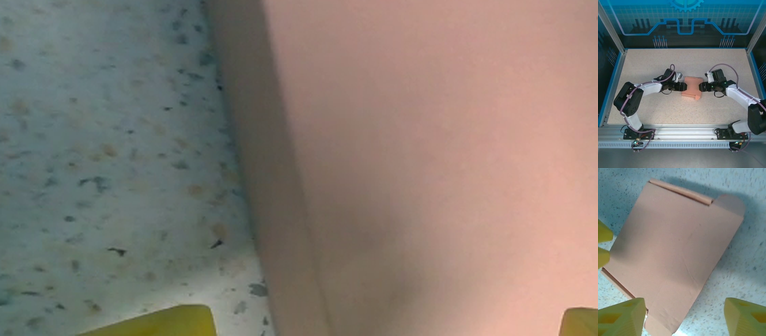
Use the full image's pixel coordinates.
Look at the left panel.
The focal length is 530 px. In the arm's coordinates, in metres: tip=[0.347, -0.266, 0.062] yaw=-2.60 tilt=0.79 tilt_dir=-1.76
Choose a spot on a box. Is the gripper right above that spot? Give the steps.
Box: at (461, 115)
Spot straight below the gripper: (357, 321)
Gap right in the image ≈ 0.025 m
Gap up in the image ≈ 0.041 m
Image right, in the arm's axes = (cos(yaw), sin(yaw)) = (cos(-2.60), sin(-2.60)) = (-0.857, -0.516)
Image up, in the arm's axes = (-sin(yaw), cos(yaw)) = (0.516, -0.857)
Move = gap right × image right + gap up × image up = 0.025 × (-0.857, -0.516) + 0.041 × (0.516, -0.857) = (0.000, -0.048) m
Goal = tip + move = (0.347, -0.266) + (0.000, -0.048) = (0.347, -0.314) m
Length of the move = √(0.000² + (-0.048)²) = 0.048 m
Lined up (within 0.02 m)? 0.048 ≥ 0.02, so no
